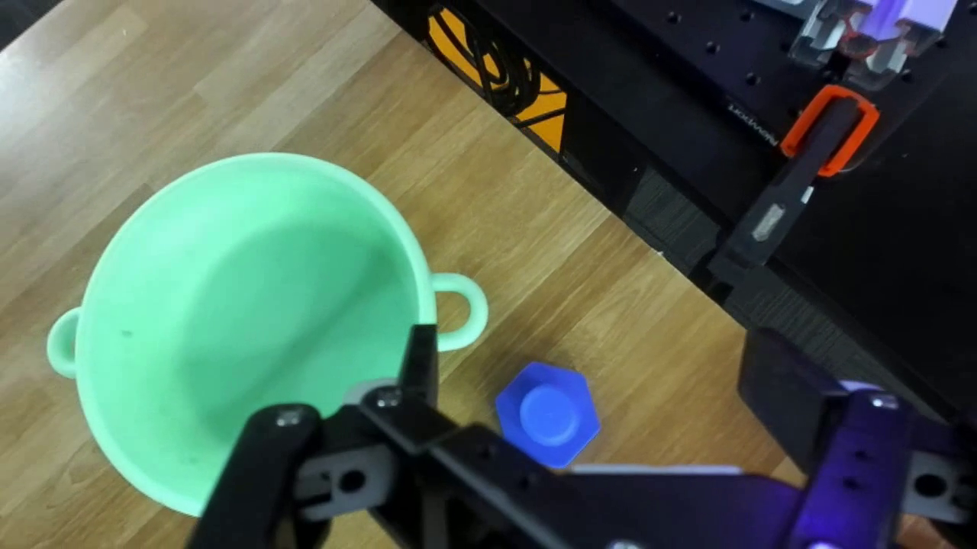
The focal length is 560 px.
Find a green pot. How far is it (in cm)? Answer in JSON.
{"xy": [266, 305], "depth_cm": 29.5}
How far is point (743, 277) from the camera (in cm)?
24.9
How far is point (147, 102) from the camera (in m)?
0.33
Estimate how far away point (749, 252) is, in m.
0.23
